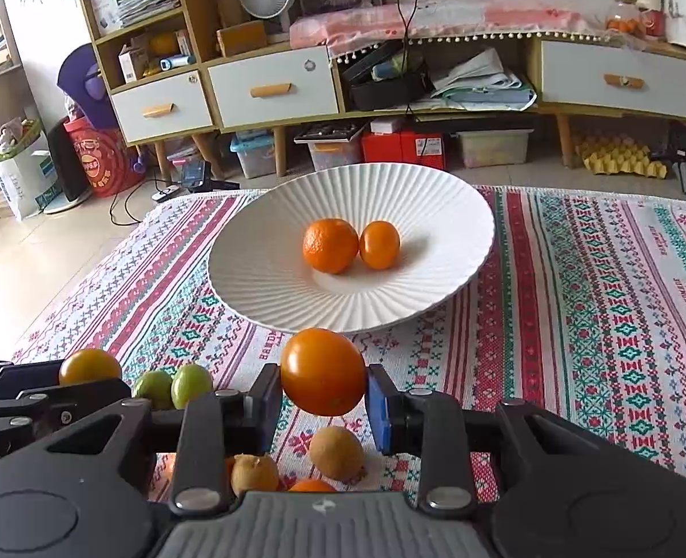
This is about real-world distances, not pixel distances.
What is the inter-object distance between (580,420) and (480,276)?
0.330 feet

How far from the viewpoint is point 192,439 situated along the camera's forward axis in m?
0.071

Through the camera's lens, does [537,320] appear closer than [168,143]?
Yes

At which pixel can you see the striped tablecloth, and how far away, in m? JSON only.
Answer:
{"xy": [639, 321], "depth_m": 0.178}

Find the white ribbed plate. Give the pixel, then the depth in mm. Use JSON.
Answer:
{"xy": [268, 253], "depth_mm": 252}

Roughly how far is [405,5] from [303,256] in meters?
0.741

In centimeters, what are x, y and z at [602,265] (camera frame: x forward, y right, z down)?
(21.9, 15.4, -0.8)

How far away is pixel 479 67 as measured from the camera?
739mm

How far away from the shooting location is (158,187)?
1045mm

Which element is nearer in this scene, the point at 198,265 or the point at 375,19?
the point at 198,265

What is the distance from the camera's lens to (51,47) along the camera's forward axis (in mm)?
1003

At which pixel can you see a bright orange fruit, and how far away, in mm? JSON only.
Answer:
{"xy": [322, 371], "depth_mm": 108}

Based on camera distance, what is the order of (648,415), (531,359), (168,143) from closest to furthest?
(648,415) < (531,359) < (168,143)

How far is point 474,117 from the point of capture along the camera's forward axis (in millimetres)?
781

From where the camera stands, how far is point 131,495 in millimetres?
52

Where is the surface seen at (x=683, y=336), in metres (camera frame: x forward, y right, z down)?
(0.163, 0.173, 0.029)

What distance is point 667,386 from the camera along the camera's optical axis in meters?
0.150

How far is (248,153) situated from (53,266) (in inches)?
23.12

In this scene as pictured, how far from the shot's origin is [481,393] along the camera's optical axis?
0.172 m

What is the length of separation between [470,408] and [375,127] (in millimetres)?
774
